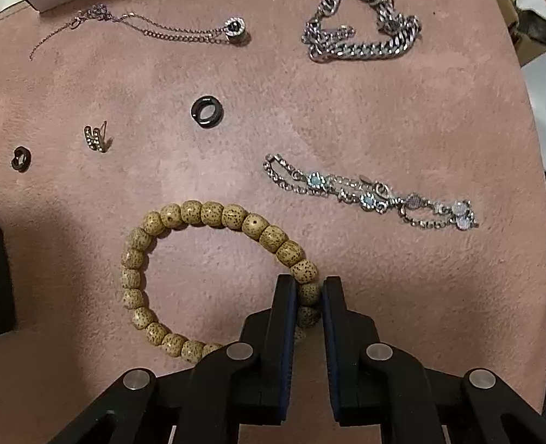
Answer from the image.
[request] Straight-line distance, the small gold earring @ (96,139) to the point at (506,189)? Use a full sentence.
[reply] Measured in 3D, the distance from the small gold earring @ (96,139) to the point at (506,189) is 19.5 cm.
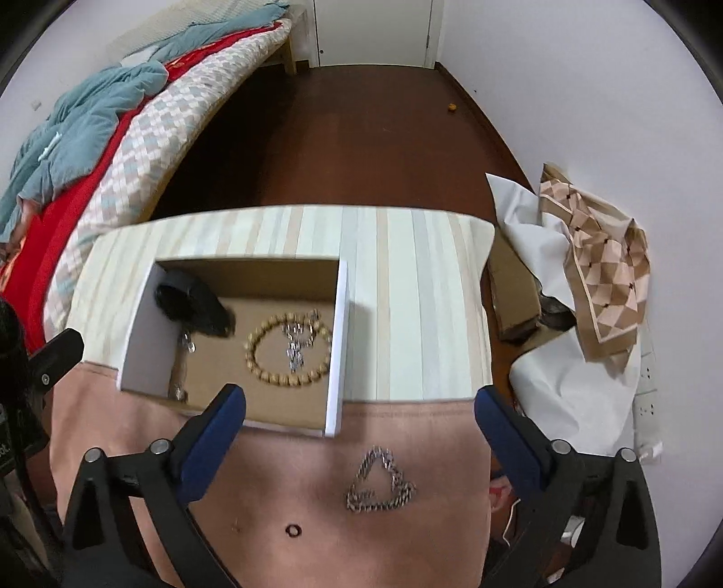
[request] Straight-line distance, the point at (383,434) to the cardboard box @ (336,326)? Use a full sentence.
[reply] Measured in 3D, the distance from the point at (383,434) to the cardboard box @ (336,326) is 10.6 cm.
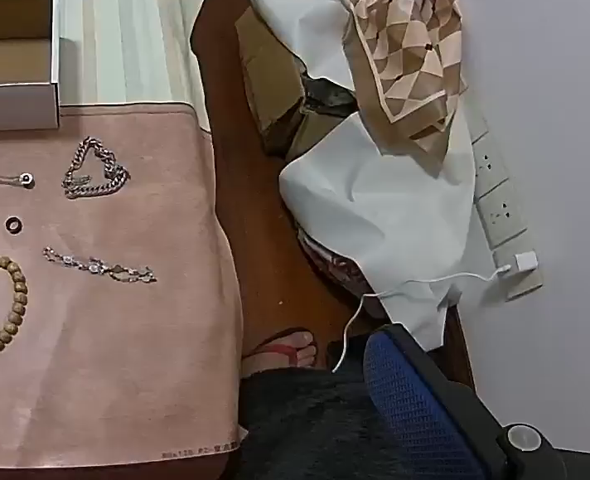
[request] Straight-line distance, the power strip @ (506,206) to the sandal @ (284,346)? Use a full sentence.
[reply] Measured in 3D, the distance from the power strip @ (506,206) to the sandal @ (284,346) is 44.3 cm.
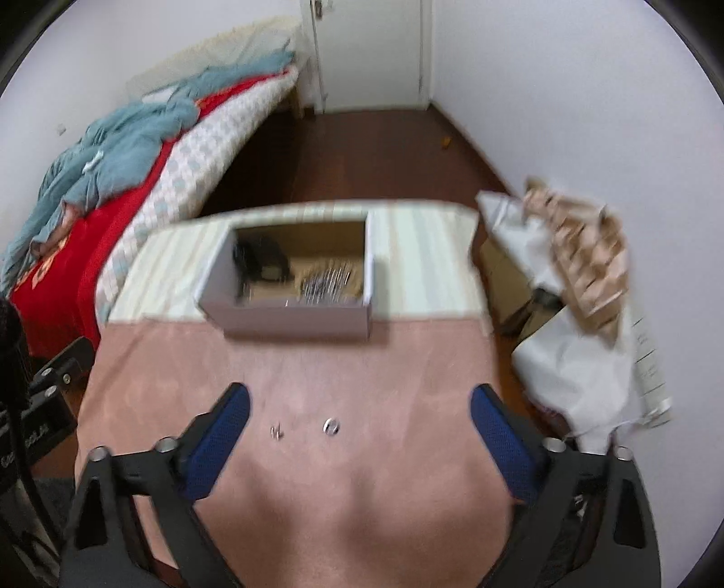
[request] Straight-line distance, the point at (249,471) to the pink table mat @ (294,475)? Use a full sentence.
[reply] Measured in 3D, the distance from the point at (249,471) to the pink table mat @ (294,475) is 4.8 cm.
